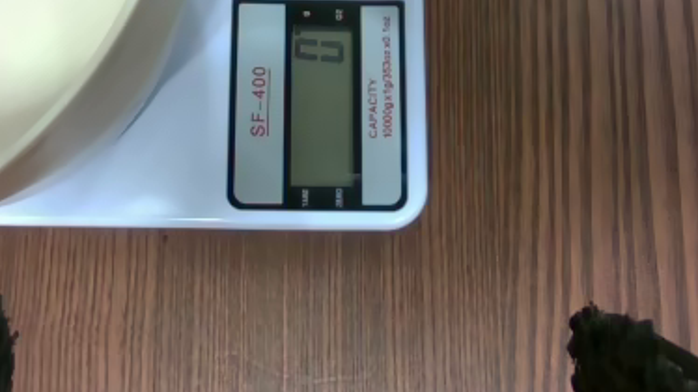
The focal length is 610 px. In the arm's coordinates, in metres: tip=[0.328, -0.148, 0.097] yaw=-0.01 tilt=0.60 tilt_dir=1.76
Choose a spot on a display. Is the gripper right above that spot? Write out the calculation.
Display: at (320, 45)
Where the gripper would land: (347, 270)
Error right in the image ≈ -0.007 m
Error up in the image ≈ 0.072 m
Image right, in the arm's axes = (cos(yaw), sin(yaw)) = (cos(-0.01), sin(-0.01)) = (1.000, -0.010)
Image up, in the arm's axes = (-sin(yaw), cos(yaw)) = (0.010, 1.000)
Move = error right · image right + error up · image up = -0.007 · (1.000, -0.010) + 0.072 · (0.010, 1.000) = (-0.006, 0.072) m
New position = tip + move = (0.328, -0.148) + (-0.006, 0.072) = (0.322, -0.076) m
Distance to move = √((-0.006)² + 0.072²) = 0.072 m
Lined up (within 0.02 m)? 0.072 ≥ 0.02, so no
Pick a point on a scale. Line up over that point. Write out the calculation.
Scale: at (271, 142)
Where the gripper would land: (347, 270)
Error right in the image ≈ -0.022 m
Error up in the image ≈ 0.041 m
Image right, in the arm's axes = (cos(yaw), sin(yaw)) = (cos(-0.01), sin(-0.01)) = (1.000, -0.010)
Image up, in the arm's axes = (-sin(yaw), cos(yaw)) = (0.010, 1.000)
Move = error right · image right + error up · image up = -0.022 · (1.000, -0.010) + 0.041 · (0.010, 1.000) = (-0.022, 0.041) m
New position = tip + move = (0.328, -0.148) + (-0.022, 0.041) = (0.306, -0.107) m
Distance to move = √((-0.022)² + 0.041²) = 0.047 m
Lined up before the move (within 0.02 m)? 0.047 ≥ 0.02, so no
